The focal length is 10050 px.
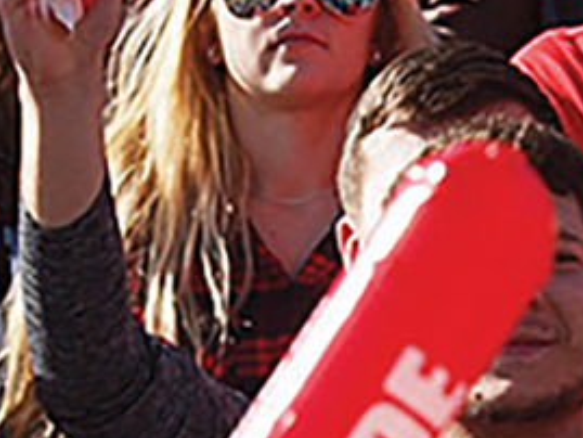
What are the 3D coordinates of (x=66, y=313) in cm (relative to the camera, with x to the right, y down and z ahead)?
(-23, 9, 1013)

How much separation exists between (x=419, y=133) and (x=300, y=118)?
1.46 metres

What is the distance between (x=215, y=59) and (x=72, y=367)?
7.95 feet

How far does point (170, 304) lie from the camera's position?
39.3 feet

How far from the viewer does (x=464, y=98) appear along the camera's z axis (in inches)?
435

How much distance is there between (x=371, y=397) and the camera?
14.2 feet

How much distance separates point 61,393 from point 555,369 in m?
0.51

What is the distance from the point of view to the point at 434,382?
435 centimetres

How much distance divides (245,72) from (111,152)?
0.73ft

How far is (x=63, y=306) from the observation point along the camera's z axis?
10.1 meters

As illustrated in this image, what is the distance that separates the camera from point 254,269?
12076 millimetres

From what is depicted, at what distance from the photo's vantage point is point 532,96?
1135 centimetres

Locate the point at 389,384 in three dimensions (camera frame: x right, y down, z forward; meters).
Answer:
(0.04, 0.07, 4.34)

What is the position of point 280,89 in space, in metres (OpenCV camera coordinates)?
(-0.01, -0.16, 12.37)

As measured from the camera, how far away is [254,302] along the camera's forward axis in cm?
1203

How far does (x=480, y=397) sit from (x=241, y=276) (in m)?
1.83

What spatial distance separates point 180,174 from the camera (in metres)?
12.2
